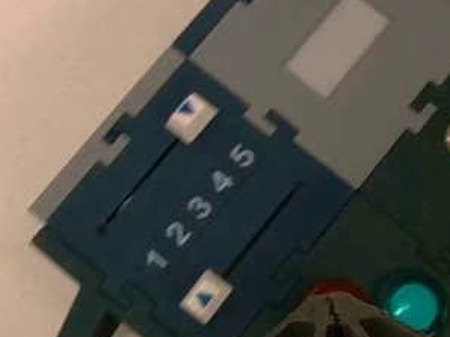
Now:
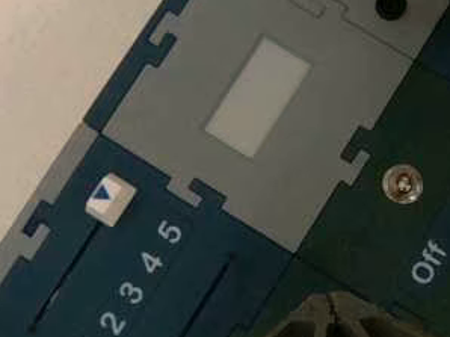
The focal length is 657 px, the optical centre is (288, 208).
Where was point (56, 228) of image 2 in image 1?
[135, 140]
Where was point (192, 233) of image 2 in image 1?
[263, 159]
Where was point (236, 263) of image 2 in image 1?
[301, 192]
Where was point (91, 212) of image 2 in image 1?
[170, 128]
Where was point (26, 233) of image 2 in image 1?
[107, 140]
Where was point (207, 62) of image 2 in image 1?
[295, 6]
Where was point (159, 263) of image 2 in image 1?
[229, 183]
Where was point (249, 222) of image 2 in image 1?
[318, 156]
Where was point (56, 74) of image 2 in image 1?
[135, 16]
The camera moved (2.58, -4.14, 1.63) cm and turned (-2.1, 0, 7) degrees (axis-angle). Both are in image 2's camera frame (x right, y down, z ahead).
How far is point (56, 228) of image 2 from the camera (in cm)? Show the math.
In image 1: (135, 140)
Lens distortion: small
With the camera's turn undone = (135, 140) rotated by (2.1, 0, -7) degrees = (126, 135)
Shift in y = 135 - 228 = -93 px
Pixels from centre = 135 - 208 = -73 px
Depth = (focal length × move down - pixels from centre × move ahead) / shift = (657 × (-4.14) - (-73) × 1.63) / (-93) = (-2719.98 - (-118.99)) / (-93) = -2600.99 / (-93) = 28.0 cm
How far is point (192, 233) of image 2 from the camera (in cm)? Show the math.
In image 1: (263, 159)
Lens distortion: small
With the camera's turn undone = (263, 159) rotated by (2.1, 0, -7) degrees = (256, 138)
Shift in y = 138 - 233 = -95 px
Pixels from centre = 138 - 208 = -70 px
Depth = (focal length × move down - pixels from centre × move ahead) / shift = (657 × (-4.14) - (-70) × 1.63) / (-95) = (-2719.98 - (-114.1)) / (-95) = -2605.88 / (-95) = 27.4 cm
